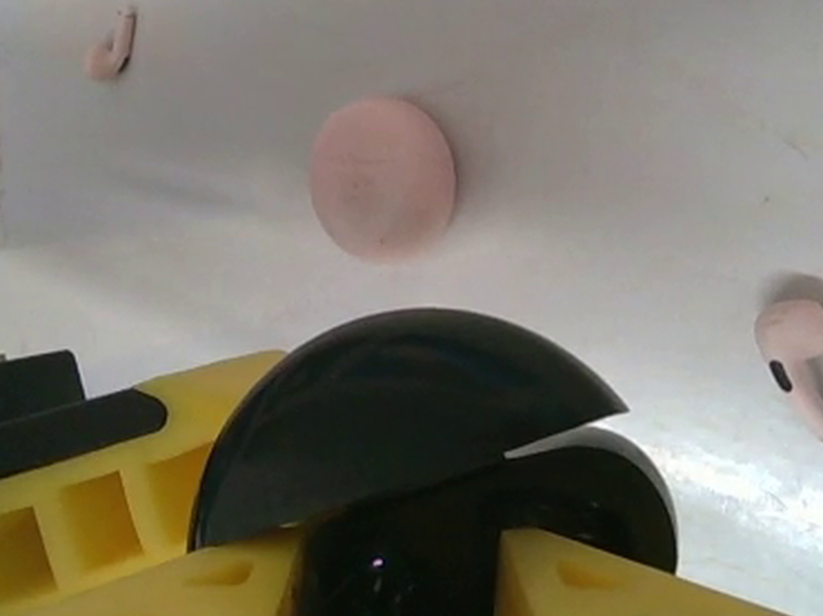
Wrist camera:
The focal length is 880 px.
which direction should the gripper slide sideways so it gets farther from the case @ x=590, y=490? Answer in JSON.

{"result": "left"}

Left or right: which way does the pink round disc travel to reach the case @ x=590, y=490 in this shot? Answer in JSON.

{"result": "right"}

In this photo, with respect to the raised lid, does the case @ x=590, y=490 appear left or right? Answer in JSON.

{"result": "right"}

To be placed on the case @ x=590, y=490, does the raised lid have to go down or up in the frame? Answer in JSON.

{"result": "down"}

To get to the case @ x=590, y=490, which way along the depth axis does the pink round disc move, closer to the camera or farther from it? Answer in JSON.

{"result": "closer"}

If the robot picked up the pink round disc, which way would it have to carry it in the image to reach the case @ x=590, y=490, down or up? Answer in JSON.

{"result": "down"}

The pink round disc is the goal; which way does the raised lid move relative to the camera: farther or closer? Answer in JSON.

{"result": "farther"}

